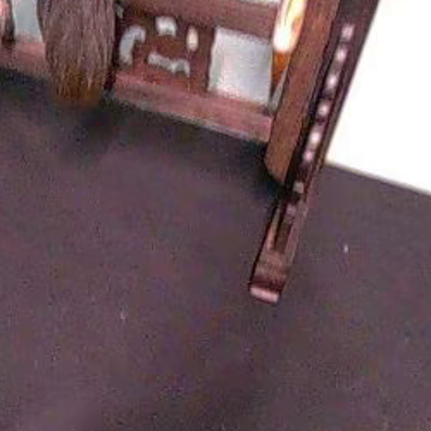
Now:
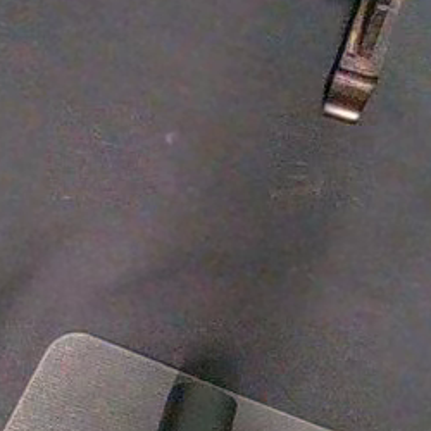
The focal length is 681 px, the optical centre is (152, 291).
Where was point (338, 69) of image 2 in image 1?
[258, 262]
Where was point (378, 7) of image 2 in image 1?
[286, 217]
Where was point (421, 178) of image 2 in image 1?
[327, 349]
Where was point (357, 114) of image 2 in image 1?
[276, 296]
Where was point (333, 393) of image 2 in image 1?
out of view
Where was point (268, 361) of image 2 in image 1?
out of view
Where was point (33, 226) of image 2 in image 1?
[8, 390]
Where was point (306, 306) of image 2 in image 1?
out of view
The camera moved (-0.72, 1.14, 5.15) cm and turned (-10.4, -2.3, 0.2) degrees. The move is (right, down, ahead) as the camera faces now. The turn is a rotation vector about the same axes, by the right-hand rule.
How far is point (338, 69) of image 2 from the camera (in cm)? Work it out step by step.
Match in image 1: (258, 262)
Lens distortion: small
Without the rotation = (258, 262) rotated by (10.4, 2.3, -0.2) degrees = (289, 135)
Parallax in y = 135 - 69 = 66 px
Pixels from centre = 135 - 291 = -156 px
Depth = (focal length · move down - pixels from centre · move ahead) / parallax = (681 · 1.14 - (-156) · 5.15) / 66 = (776.34 - (-803.4)) / 66 = 1579.74 / 66 = 23.9 cm
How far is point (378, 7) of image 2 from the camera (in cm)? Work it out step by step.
Match in image 1: (286, 217)
Lens distortion: small
Without the rotation = (286, 217) rotated by (10.4, 2.3, -0.2) degrees = (320, 86)
Parallax in y = 86 - 7 = 79 px
Pixels from centre = 86 - 291 = -205 px
Depth = (focal length · move down - pixels from centre · move ahead) / parallax = (681 · 1.14 - (-205) · 5.15) / 79 = (776.34 - (-1055.75)) / 79 = 1832.09 / 79 = 23.2 cm
